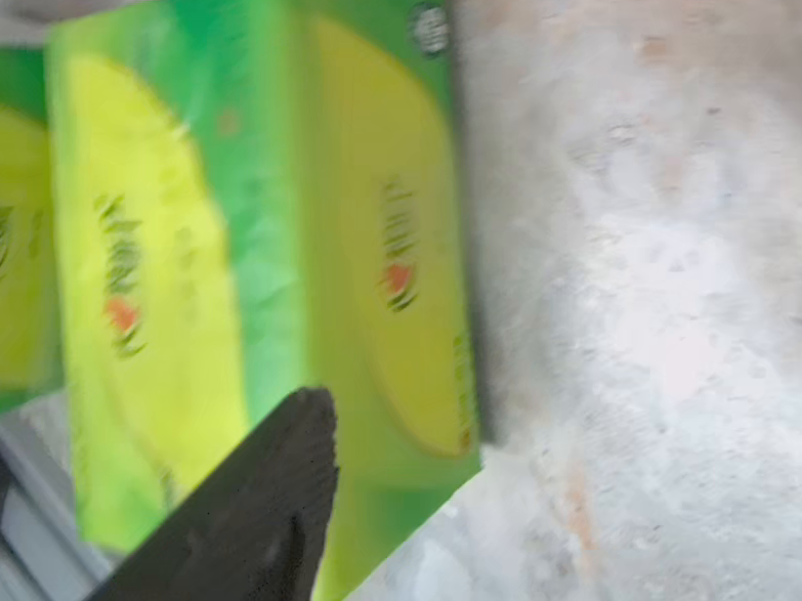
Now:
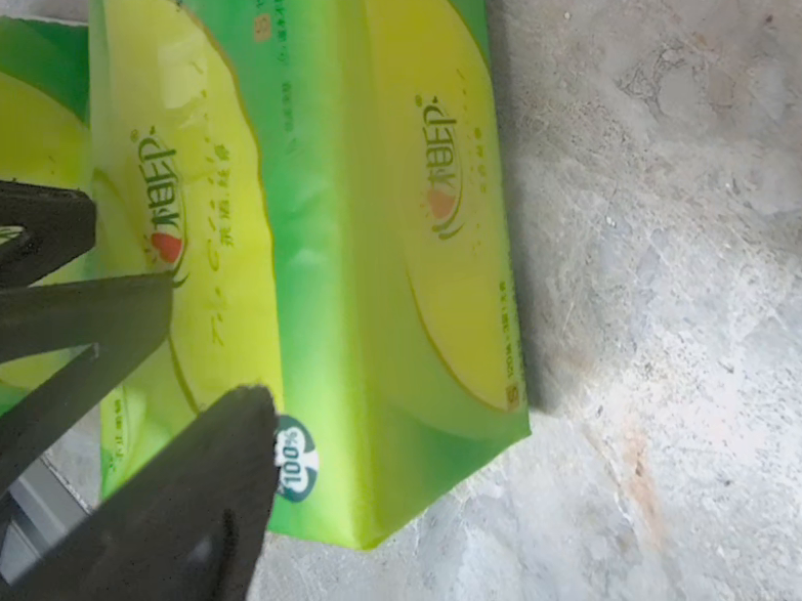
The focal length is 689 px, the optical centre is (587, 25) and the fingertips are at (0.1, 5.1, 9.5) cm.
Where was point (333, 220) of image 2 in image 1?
[296, 310]
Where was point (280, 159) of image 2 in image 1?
[245, 249]
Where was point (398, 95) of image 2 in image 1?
[359, 184]
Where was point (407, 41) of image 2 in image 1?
[367, 127]
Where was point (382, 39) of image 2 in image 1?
[343, 132]
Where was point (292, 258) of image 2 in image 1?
[257, 346]
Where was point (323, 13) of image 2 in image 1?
[286, 115]
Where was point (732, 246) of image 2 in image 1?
[669, 319]
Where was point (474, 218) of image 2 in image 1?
[430, 282]
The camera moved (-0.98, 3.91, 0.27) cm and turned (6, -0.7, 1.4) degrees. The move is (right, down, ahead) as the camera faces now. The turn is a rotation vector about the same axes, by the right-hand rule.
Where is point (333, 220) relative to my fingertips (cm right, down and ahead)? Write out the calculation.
Same point in image 1: (296, 310)
Lens distortion: small
With the camera's turn undone = (296, 310) rotated by (-6, 0.7, -1.4) degrees = (299, 404)
Parallax in y = 404 - 220 = 184 px
Pixels from centre = 404 - 25 = 379 px
Depth = (focal length · move down - pixels from centre · move ahead) / parallax = (689 · 3.91 - 379 · 0.27) / 184 = (2693.99 - 102.33) / 184 = 2591.66 / 184 = 14.1 cm
Right of the camera ≈ -5.2 cm
Down from the camera ≈ 3.7 cm
From the fingertips = (right, down, depth) - fingertips = (-5.2, 3.7, 14.1) - (0.1, 5.1, 9.5) = (-5.3, -1.4, 4.6) cm
Is that point where the fingertips would close? no
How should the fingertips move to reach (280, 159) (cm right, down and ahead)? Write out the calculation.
Same point in image 1: (245, 249)
Lens distortion: small
With the camera's turn undone = (245, 249) rotated by (-6, 0.7, -1.4) degrees = (248, 339)
Parallax in y = 339 - 159 = 180 px
Pixels from centre = 339 - 25 = 314 px
Depth = (focal length · move down - pixels from centre · move ahead) / parallax = (689 · 3.91 - 314 · 0.27) / 180 = (2693.99 - 84.78) / 180 = 2609.21 / 180 = 14.5 cm
Right of the camera ≈ -6.4 cm
Down from the camera ≈ 2.6 cm
From the fingertips = (right, down, depth) - fingertips = (-6.4, 2.6, 14.5) - (0.1, 5.1, 9.5) = (-6.5, -2.5, 5.0) cm
Is that point where the fingertips would close? no
